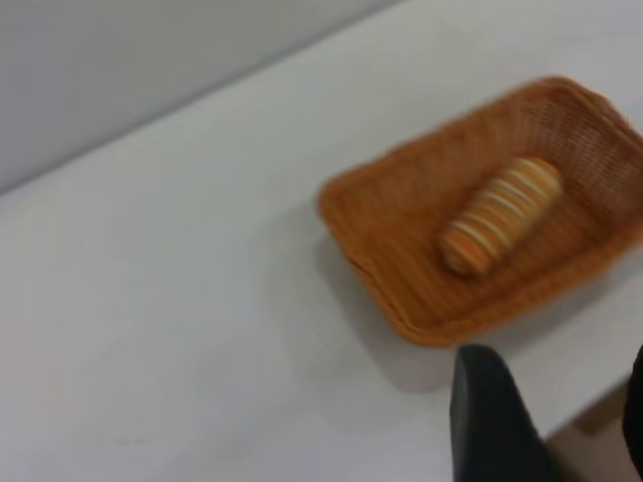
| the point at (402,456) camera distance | 0.514 meters. |
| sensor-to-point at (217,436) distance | 0.542 meters. |
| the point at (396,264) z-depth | 0.603 meters. |
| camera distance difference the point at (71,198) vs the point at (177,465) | 0.195 meters. |
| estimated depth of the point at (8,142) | 0.733 meters. |
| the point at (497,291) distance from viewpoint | 0.575 meters. |
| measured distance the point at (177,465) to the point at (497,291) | 0.325 meters. |
